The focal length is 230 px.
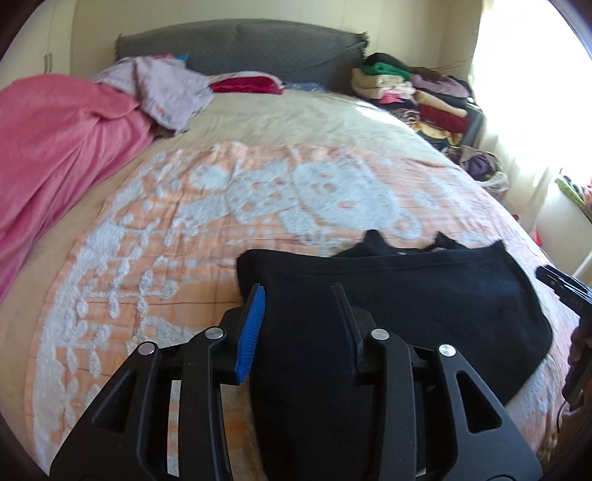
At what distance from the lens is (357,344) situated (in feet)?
0.23

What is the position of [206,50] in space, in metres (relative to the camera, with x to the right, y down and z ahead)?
(-0.686, -1.453, 1.209)

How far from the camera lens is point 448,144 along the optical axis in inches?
53.70

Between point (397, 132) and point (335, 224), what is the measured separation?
0.76 m

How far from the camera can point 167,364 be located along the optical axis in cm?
6.2

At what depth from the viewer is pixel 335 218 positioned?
313mm

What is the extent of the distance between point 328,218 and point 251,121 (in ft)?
1.70

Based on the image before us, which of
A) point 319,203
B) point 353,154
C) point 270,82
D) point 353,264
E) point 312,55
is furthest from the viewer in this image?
point 312,55

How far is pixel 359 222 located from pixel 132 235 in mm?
310

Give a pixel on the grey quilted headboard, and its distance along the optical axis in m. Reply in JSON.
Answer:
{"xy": [258, 47], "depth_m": 1.286}

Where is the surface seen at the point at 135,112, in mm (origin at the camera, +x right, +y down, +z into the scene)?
(-413, -327, 412)

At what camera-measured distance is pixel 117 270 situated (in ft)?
0.65

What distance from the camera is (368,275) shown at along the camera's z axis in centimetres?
22.5

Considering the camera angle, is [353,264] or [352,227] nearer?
[353,264]

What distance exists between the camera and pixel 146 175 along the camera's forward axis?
0.35 meters

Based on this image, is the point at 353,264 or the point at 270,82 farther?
the point at 270,82

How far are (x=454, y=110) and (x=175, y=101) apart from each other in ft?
6.03

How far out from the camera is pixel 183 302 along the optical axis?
18.9 cm
